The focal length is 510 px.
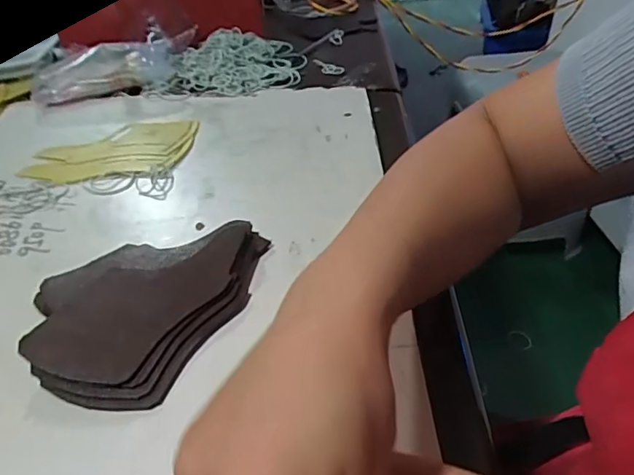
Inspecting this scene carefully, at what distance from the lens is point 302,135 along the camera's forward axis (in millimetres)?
491

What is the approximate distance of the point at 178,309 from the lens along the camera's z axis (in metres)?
0.32

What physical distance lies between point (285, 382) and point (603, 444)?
140 mm

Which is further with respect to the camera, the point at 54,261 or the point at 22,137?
the point at 22,137

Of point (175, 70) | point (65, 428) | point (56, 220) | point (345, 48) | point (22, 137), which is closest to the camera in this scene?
point (65, 428)

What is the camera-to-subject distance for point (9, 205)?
43.7 centimetres

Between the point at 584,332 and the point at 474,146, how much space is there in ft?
3.64

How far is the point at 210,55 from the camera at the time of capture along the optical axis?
25.00 inches

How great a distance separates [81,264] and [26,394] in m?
0.11

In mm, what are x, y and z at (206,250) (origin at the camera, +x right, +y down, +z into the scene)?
(-76, 9, 347)

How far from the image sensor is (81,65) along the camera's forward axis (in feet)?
1.92

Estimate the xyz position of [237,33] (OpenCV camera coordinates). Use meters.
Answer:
(-0.105, -0.270, 0.669)

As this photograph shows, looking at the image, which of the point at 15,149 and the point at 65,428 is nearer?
the point at 65,428

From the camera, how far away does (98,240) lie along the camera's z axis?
0.39 m

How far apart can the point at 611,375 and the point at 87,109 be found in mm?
561

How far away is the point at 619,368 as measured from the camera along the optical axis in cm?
20.6

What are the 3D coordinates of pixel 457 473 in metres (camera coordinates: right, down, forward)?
(0.059, 0.100, 0.215)

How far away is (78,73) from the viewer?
0.59m

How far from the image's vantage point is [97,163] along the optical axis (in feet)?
1.56

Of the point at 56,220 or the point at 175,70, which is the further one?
the point at 175,70

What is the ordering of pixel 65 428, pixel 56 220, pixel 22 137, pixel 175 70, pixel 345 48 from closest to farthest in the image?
1. pixel 65 428
2. pixel 56 220
3. pixel 22 137
4. pixel 175 70
5. pixel 345 48

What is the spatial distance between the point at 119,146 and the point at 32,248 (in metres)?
0.14

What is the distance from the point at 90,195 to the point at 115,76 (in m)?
0.23
